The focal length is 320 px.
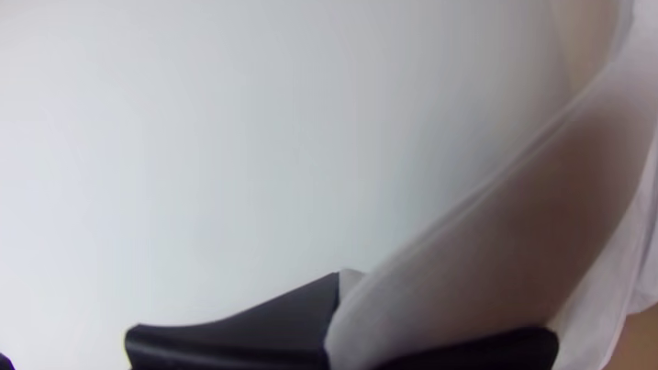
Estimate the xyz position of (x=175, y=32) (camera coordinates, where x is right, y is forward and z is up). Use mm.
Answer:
(-256, 440, 255)

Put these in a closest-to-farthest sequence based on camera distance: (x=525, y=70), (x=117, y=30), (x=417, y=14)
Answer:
(x=117, y=30) → (x=417, y=14) → (x=525, y=70)

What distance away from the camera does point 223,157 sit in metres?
0.489

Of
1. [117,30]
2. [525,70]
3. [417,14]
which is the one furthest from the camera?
[525,70]

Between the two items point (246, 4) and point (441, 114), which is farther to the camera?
point (441, 114)

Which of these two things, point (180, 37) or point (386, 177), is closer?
point (180, 37)

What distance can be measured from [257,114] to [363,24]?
0.865ft

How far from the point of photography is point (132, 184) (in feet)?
1.455

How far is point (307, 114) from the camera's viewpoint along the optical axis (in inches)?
20.75

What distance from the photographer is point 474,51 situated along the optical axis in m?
0.634

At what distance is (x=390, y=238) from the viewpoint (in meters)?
0.603

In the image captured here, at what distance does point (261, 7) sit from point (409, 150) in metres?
0.383

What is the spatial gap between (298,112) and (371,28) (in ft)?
0.719

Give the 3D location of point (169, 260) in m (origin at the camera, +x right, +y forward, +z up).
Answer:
(-0.268, 0.472, -0.123)

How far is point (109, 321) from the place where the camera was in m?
0.437

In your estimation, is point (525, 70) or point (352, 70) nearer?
point (352, 70)

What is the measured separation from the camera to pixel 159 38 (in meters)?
0.432

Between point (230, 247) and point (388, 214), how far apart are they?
0.297m

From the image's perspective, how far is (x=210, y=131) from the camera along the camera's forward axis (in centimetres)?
47.9

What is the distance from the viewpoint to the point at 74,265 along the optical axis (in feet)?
1.351

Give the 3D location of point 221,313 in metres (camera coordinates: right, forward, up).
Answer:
(-0.193, 0.507, -0.226)

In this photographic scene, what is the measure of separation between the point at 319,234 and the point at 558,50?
3.104ft

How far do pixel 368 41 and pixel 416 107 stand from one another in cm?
15.9
